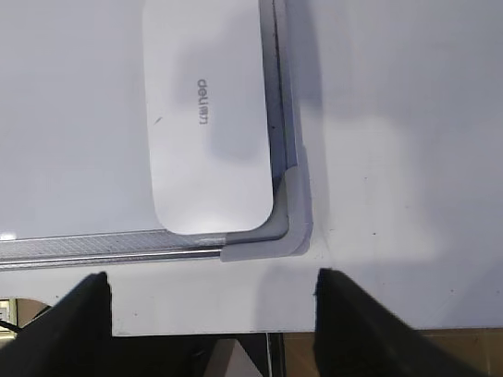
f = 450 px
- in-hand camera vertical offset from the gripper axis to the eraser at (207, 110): up: 22 mm
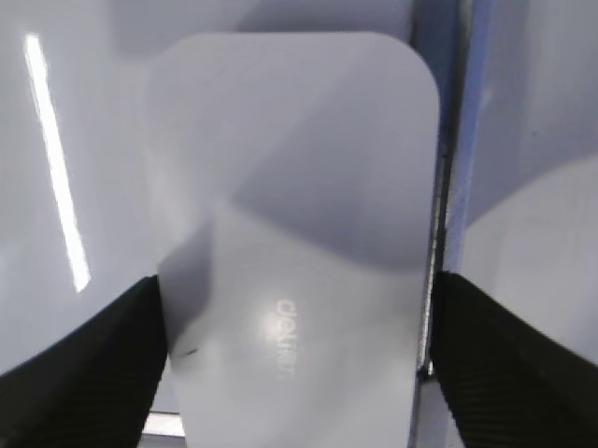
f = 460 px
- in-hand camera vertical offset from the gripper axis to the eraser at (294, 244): up: 23 mm
